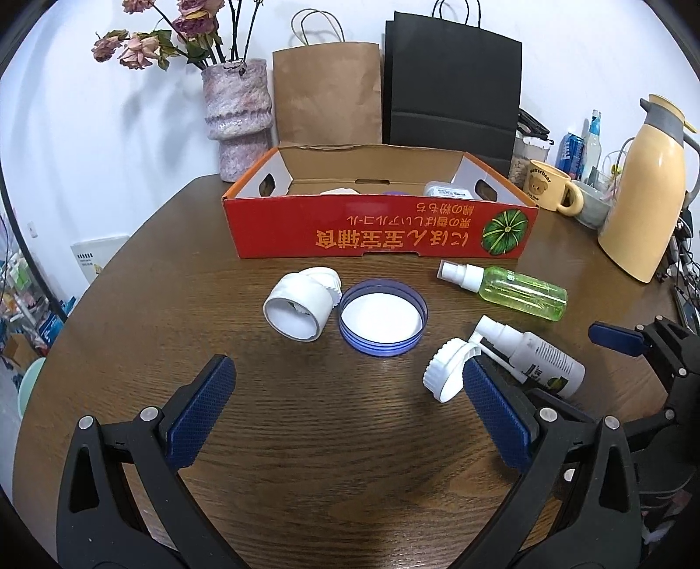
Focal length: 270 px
A string stretched from the surface at [136, 188] to the surface at [162, 282] would measure 55.7 cm.
A string stretched from the surface at [218, 228] to the surface at [453, 157] would measure 39.1 cm.
A string stretched from the surface at [428, 437] to the surface at [557, 293] would measure 16.8 cm.
